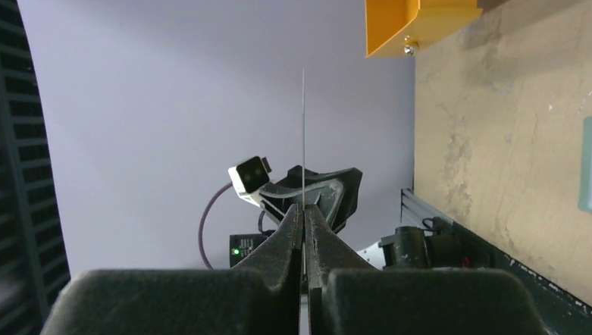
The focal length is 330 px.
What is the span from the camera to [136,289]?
0.108ft

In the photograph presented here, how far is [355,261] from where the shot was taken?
82mm

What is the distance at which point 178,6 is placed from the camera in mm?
770

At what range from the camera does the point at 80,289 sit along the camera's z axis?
0.033 meters

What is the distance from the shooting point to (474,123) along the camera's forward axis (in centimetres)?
56.0

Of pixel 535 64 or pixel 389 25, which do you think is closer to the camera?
pixel 535 64

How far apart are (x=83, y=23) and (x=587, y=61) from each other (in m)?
0.927

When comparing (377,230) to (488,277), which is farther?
(377,230)

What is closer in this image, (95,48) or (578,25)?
(578,25)

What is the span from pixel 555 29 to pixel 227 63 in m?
0.638

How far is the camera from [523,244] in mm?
459

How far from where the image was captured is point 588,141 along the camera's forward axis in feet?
1.140

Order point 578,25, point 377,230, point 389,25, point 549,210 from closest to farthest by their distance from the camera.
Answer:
point 578,25
point 549,210
point 389,25
point 377,230

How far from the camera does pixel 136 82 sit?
79.3 cm

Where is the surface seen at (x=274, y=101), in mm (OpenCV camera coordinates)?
(-52, -164, 825)

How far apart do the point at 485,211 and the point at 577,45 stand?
0.281m

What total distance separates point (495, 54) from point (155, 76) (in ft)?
2.323

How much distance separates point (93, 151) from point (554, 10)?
92.4 centimetres

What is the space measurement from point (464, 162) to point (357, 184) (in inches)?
13.95

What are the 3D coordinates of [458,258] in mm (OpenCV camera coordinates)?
(301, 168, 594)

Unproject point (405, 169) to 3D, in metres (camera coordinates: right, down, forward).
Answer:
(0.300, 0.006, 0.888)

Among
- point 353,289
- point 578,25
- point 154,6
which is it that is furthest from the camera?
point 154,6

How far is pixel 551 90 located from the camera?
0.395m
